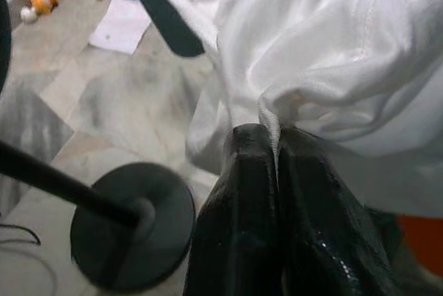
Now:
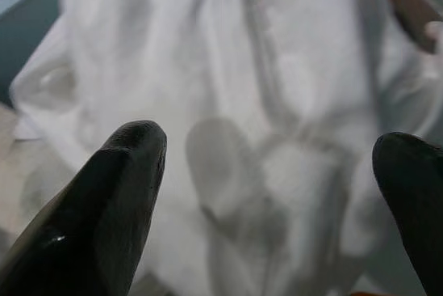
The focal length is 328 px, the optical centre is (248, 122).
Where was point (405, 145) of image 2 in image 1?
on the gripper
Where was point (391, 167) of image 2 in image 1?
on the gripper
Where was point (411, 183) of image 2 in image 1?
on the gripper
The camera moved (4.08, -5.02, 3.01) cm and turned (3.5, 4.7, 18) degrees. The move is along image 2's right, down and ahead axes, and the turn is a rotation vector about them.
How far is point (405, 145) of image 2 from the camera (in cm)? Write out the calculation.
Match in image 1: it moves with the camera, so can't triangulate
Depth: about 8.9 cm
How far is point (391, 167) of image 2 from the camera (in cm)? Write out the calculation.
Match in image 1: it moves with the camera, so can't triangulate
Depth: about 9.3 cm
